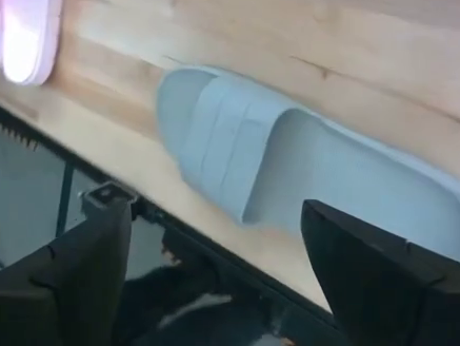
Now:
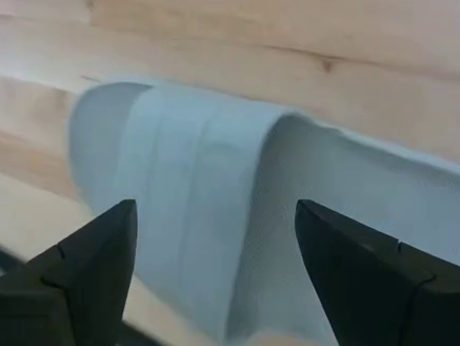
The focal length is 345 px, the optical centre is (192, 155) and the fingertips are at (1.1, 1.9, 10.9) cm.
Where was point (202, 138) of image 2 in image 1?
[243, 118]
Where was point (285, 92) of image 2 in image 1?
[297, 87]
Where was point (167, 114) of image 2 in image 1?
[225, 98]
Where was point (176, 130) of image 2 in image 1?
[228, 110]
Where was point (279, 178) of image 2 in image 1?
[285, 142]
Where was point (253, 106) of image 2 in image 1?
[273, 100]
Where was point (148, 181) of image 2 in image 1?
[210, 135]
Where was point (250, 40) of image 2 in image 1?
[279, 50]
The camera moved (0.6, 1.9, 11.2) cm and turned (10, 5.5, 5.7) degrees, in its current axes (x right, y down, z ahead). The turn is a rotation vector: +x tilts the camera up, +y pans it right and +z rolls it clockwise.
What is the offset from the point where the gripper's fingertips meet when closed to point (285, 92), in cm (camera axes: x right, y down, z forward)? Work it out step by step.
Match in image 1: (297, 87)
Lens distortion: small
With the camera's turn undone = (297, 87) rotated by (-10, -5.5, -5.7) degrees = (256, 141)
Shift in y = 141 - 92 = 49 px
Pixels from centre = 141 - 155 = -14 px
Depth = (focal length · move down - pixels from centre · move ahead) / shift = (345 · 1.9 - (-14) · 11.2) / 49 = (655.5 - (-156.8)) / 49 = 812.3 / 49 = 16.6 cm
Right of the camera = (x - centre x) · depth / focal length = (285 - 192) · 16.6 / 345 = 4.5 cm
Down from the camera = (y - centre y) · depth / focal length = (92 - 155) · 16.6 / 345 = -3.0 cm
From the fingertips = (right, down, depth) - fingertips = (4.5, -3.0, 16.6) - (1.1, 1.9, 10.9) = (3.4, -4.9, 5.7) cm
Would the fingertips close on that exact spot? no
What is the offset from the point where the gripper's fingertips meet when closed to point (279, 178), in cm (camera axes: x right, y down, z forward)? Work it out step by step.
Match in image 1: (285, 142)
Lens distortion: small
With the camera's turn undone = (285, 142) rotated by (-10, -5.5, -5.7) degrees = (252, 195)
Shift in x = 252 - 279 = -27 px
Pixels from centre = 252 - 192 = 60 px
Depth = (focal length · move right - pixels from centre · move ahead) / shift = (345 · 0.6 - 60 · 11.2) / (-27) = (207 - 672) / (-27) = -465 / (-27) = 17.2 cm
Right of the camera = (x - centre x) · depth / focal length = (279 - 192) · 17.2 / 345 = 4.3 cm
Down from the camera = (y - centre y) · depth / focal length = (178 - 155) · 17.2 / 345 = 1.1 cm
From the fingertips = (right, down, depth) - fingertips = (4.3, 1.1, 17.2) - (1.1, 1.9, 10.9) = (3.2, -0.8, 6.3) cm
Would the fingertips close on that exact spot? no
